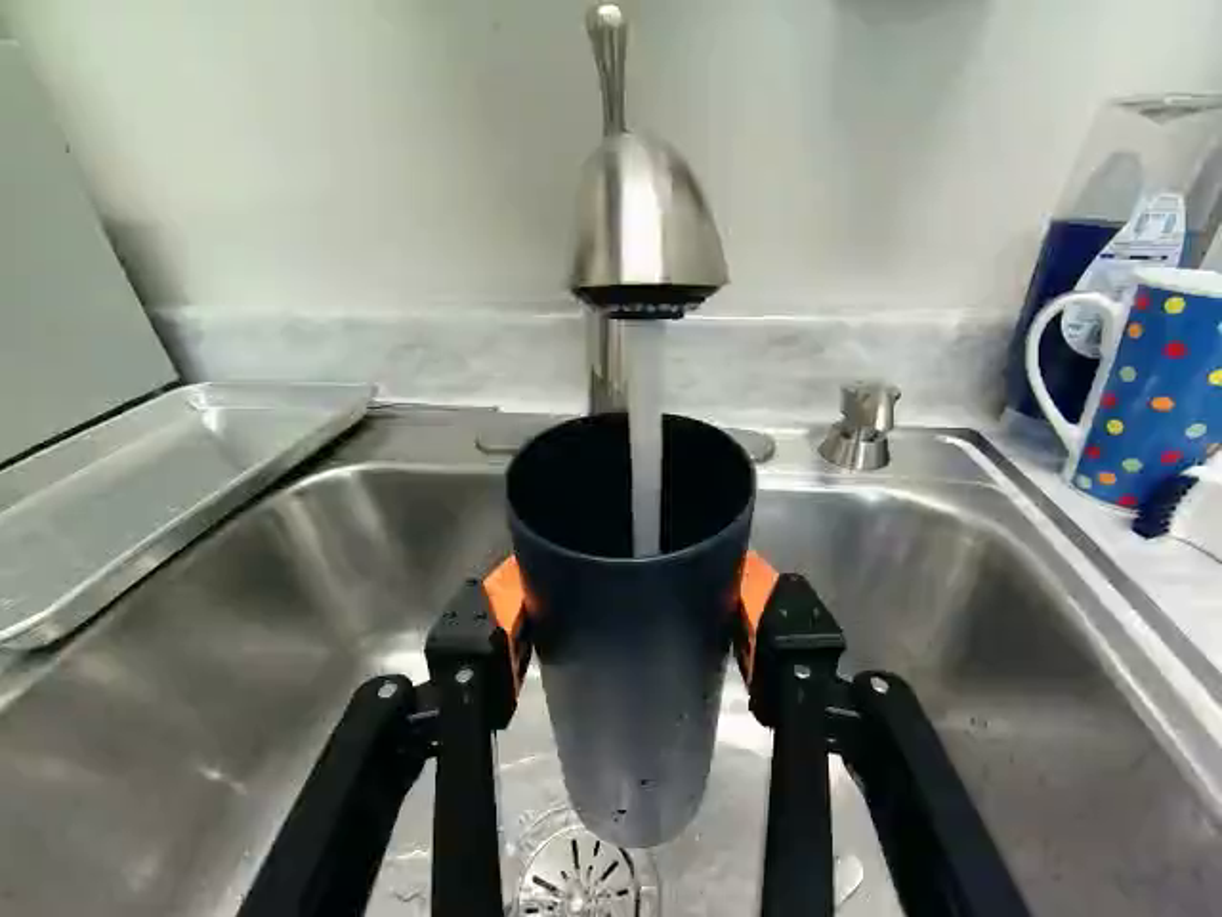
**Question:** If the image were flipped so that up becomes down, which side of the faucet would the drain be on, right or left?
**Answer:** left

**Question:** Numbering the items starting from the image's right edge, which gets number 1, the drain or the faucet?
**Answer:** the faucet

